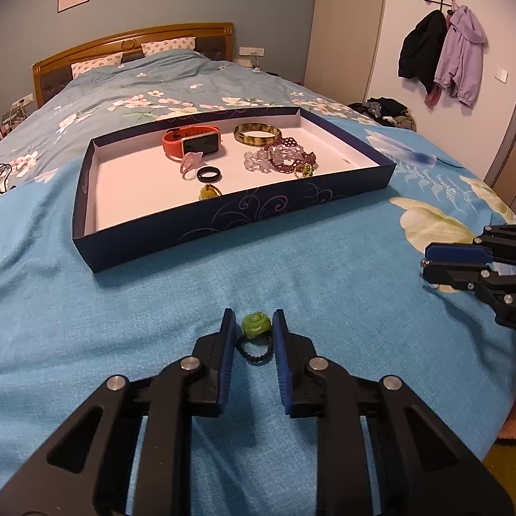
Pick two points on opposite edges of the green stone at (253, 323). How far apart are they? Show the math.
Real size ≈ 1.5 cm
Edges: (242, 329), (268, 318)
Apparent size = √((268 - 242)² + (329 - 318)²) = 28 px
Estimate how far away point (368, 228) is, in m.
0.190
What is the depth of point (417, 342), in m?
0.124
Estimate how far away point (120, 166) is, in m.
0.228
